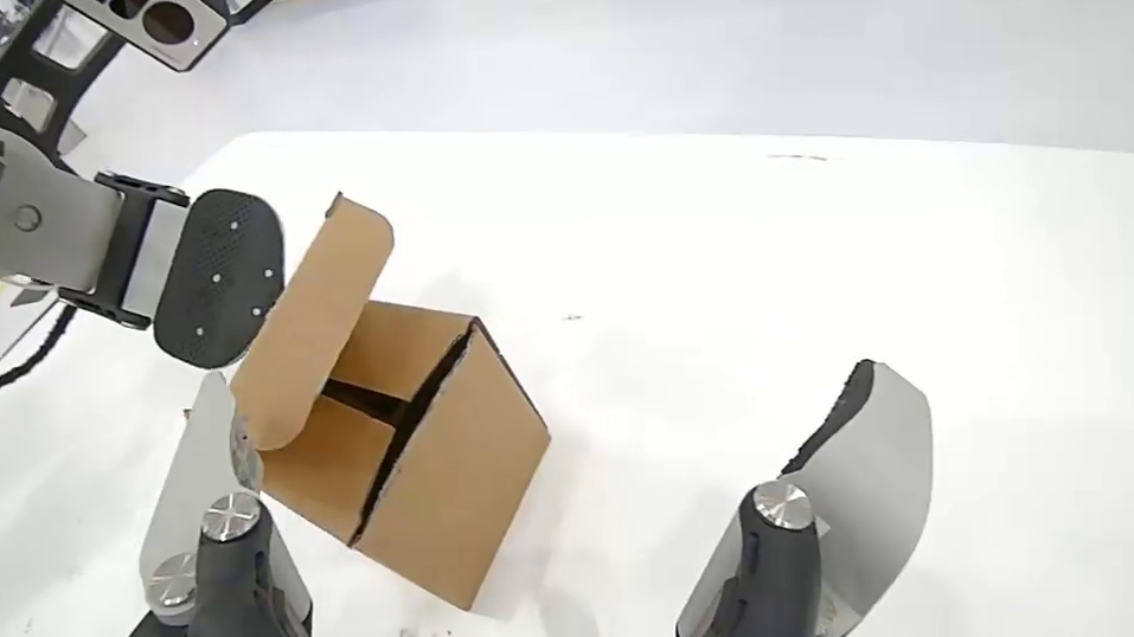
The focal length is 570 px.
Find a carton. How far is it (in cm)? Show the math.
Location: (396, 473)
Edges: (329, 532), (453, 313)
Apparent size = √((453 − 329)² + (532 − 313)²) = 252 px
Physical size ≈ 8.1 cm
Distance = focal length × physical size ÷ apparent size = 570 × 8.1 ÷ 252 = 18.3 cm
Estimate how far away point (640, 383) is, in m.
0.253
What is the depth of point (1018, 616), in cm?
15.4
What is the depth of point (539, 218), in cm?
34.9
